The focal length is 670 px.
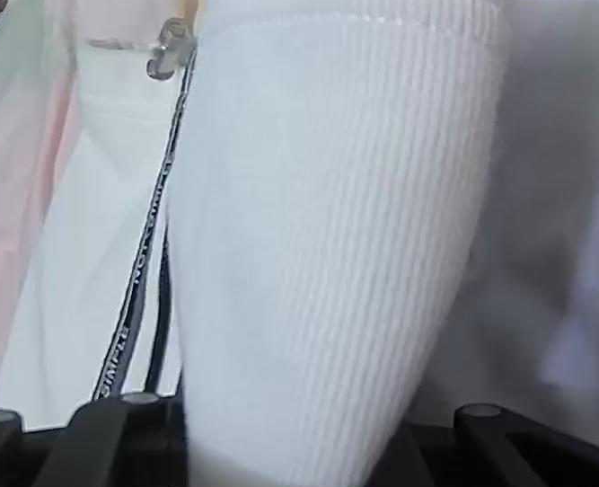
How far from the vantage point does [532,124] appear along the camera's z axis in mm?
151

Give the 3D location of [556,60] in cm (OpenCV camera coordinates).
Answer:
(6.2, -4.3, 14.8)

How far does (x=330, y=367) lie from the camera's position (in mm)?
77

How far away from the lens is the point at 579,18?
0.474 ft

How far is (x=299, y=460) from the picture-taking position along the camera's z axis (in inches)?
3.08

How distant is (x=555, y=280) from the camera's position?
0.460ft

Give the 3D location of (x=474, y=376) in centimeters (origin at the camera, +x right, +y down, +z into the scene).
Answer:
(4.1, 3.1, 15.0)

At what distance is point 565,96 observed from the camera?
0.476 ft

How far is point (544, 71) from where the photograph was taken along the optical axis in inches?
5.90

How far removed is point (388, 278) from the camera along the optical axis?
76 millimetres

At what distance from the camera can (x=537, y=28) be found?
0.501 feet

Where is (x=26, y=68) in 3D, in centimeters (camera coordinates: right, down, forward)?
(-21.4, -13.8, 48.5)
